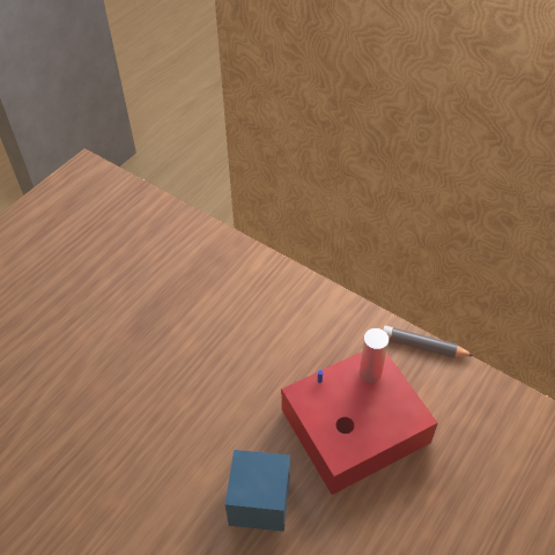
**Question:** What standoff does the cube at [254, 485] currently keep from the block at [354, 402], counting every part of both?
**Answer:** 3.1 centimetres

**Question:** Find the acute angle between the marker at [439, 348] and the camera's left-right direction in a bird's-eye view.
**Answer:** 18 degrees

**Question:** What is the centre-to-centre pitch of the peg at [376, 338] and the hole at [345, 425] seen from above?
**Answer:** 7.3 centimetres

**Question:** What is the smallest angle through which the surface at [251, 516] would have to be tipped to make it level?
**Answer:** 90 degrees

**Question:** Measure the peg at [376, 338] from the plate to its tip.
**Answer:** 7.0 centimetres

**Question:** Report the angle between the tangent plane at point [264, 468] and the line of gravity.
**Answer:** 90 degrees

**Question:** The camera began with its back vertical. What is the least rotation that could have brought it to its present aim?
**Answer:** 52 degrees

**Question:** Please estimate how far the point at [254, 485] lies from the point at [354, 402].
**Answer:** 14.5 centimetres

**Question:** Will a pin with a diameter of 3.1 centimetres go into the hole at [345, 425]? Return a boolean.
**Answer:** false

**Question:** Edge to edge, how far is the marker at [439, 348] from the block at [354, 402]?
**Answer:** 3.5 centimetres

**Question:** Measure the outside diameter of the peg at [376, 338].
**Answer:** 2.6 centimetres

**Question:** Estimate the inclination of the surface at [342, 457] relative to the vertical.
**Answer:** 90 degrees

